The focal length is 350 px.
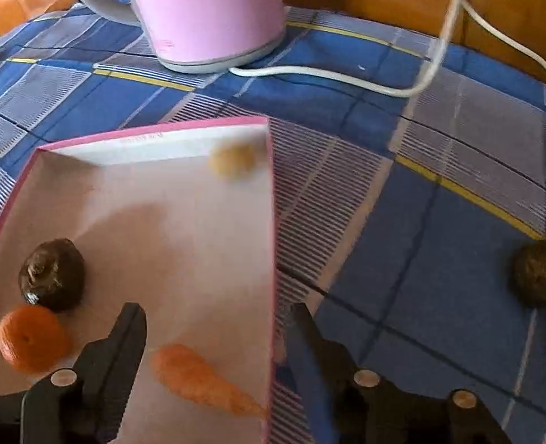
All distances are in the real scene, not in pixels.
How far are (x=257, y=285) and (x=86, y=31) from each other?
517 millimetres

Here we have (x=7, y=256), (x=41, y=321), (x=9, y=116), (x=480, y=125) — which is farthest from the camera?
(x=9, y=116)

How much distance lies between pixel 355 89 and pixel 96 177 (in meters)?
0.216

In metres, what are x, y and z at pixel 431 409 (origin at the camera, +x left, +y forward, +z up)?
(-0.041, 0.070, -0.045)

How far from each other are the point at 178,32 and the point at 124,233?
187 millimetres

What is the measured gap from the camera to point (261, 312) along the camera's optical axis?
0.169 m

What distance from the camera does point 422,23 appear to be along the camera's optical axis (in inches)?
12.97

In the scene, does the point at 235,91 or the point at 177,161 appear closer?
the point at 177,161

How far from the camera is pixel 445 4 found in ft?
0.968

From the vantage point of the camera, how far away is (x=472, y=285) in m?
0.174

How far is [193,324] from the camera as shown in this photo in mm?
168

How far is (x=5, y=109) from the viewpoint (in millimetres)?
344

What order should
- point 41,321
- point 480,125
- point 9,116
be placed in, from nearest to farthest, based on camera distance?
point 41,321 → point 480,125 → point 9,116

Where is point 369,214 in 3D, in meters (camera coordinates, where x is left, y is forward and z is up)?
(-0.058, 0.203, 0.004)

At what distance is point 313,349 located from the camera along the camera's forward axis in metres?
0.091

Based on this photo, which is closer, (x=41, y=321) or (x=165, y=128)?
(x=41, y=321)

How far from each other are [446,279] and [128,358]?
16.5 cm

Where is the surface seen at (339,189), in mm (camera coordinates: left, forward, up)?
(-41, 214, 20)

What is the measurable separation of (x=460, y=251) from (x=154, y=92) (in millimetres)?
280

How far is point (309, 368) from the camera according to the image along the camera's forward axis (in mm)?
87

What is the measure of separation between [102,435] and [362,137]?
22.8cm

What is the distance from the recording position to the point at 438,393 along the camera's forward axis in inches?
5.71

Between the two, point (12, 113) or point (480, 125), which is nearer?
point (480, 125)
